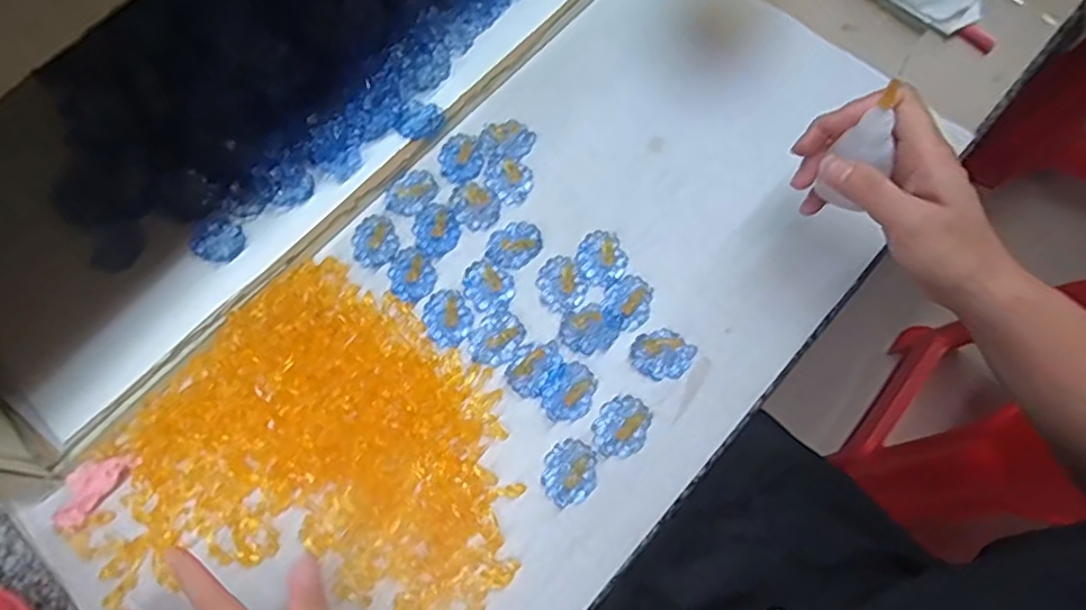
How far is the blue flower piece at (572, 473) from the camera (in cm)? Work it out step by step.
Endpoints: (568, 438), (568, 506)
Physical span ≈ 4.0 cm
Span in pixels = 506 − 438 = 68 px
Focal length ≈ 650 px
Distance = focal length × physical span ÷ span in pixels = 650 × 4.0 ÷ 68 = 38.2 cm
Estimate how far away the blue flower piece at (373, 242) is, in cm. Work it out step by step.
Endpoints: (375, 214), (375, 270)
Physical span ≈ 3.8 cm
Span in pixels = 270 − 214 = 56 px
Distance = focal length × physical span ÷ span in pixels = 650 × 3.8 ÷ 56 = 44.1 cm
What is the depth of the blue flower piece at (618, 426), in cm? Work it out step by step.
Endpoints: (621, 396), (621, 457)
Physical span ≈ 3.6 cm
Span in pixels = 457 − 396 = 61 px
Distance = focal length × physical span ÷ span in pixels = 650 × 3.6 ÷ 61 = 38.4 cm
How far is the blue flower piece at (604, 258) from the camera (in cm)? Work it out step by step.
Endpoints: (601, 230), (601, 286)
Physical span ≈ 3.7 cm
Span in pixels = 286 − 230 = 56 px
Distance = focal length × physical span ÷ span in pixels = 650 × 3.7 ÷ 56 = 42.9 cm
